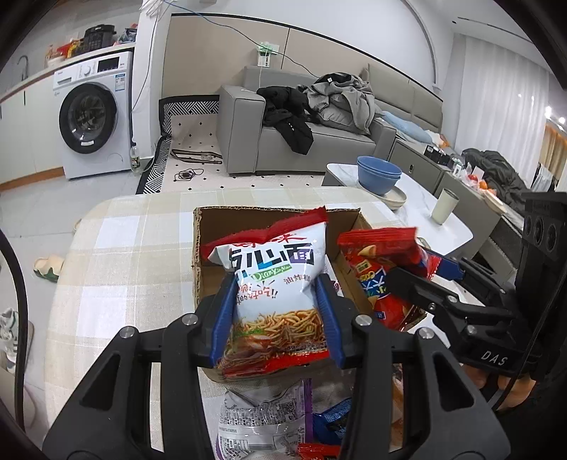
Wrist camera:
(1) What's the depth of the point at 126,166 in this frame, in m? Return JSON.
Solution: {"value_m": 1.474}
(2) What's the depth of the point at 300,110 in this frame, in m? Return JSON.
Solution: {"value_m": 1.533}
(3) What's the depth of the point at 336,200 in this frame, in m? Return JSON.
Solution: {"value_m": 0.595}
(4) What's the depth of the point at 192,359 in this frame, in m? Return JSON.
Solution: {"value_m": 0.059}
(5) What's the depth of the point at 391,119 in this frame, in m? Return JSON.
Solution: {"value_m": 2.016}
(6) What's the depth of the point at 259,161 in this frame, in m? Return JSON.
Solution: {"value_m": 1.578}
